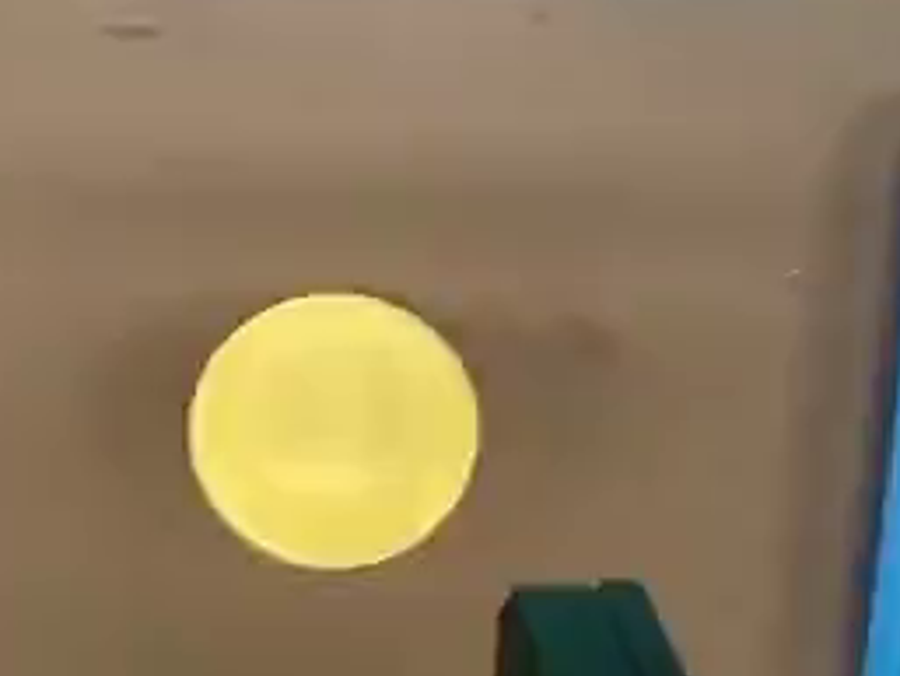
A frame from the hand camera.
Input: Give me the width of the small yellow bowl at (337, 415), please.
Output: Somewhere near 11.9 cm.
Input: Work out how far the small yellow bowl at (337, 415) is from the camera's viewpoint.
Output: Close to 57.4 cm.
